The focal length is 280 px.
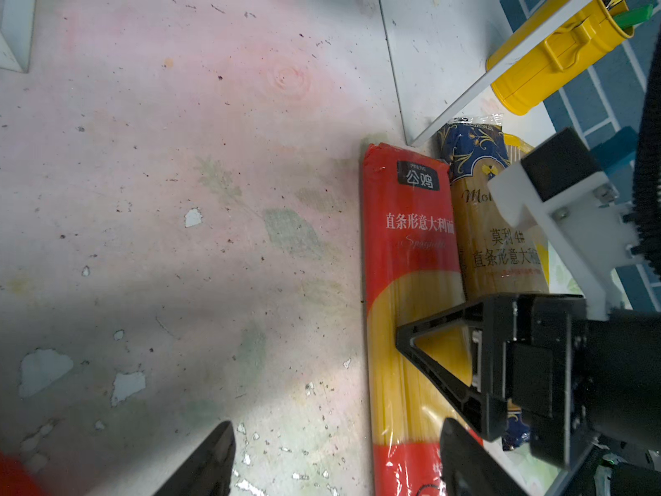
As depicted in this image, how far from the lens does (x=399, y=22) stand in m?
0.34

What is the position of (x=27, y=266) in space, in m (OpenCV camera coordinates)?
(-0.153, 0.009, 0.144)

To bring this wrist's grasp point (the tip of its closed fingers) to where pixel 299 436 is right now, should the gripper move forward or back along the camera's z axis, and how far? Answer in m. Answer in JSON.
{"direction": "forward", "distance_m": 0.080}

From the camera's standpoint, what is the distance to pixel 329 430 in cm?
17.8

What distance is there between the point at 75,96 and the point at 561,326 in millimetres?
275

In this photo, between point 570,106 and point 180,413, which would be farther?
point 570,106

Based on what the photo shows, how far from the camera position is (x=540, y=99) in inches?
15.04

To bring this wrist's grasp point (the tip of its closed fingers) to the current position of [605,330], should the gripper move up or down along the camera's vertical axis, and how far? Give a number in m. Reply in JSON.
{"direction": "up", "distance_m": 0.028}

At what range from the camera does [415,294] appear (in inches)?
7.68

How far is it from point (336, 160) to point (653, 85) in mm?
185

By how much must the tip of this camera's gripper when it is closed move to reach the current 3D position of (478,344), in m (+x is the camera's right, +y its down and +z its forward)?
(0.069, -0.016, 0.037)

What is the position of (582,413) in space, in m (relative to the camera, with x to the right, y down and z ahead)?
(0.096, 0.059, 0.099)

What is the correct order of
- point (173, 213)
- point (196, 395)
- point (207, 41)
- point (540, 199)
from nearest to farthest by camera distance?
point (540, 199) → point (196, 395) → point (173, 213) → point (207, 41)

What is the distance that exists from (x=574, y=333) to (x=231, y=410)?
0.17 meters

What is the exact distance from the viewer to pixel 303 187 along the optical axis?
224 millimetres

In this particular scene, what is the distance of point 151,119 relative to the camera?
19.2 centimetres

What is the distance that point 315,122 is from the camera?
0.25 m

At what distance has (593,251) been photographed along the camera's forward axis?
0.388 feet

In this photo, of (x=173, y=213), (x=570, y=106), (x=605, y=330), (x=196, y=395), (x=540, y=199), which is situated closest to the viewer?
(x=605, y=330)

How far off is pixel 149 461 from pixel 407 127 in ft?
1.05

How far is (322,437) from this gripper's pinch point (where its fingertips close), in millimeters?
103

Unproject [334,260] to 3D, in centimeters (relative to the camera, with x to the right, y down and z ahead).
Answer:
(0.3, 1.0, 21.7)

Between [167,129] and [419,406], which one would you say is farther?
[167,129]

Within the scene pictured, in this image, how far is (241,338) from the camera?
0.17 meters

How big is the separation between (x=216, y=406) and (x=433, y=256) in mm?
172

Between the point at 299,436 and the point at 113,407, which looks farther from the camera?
the point at 299,436
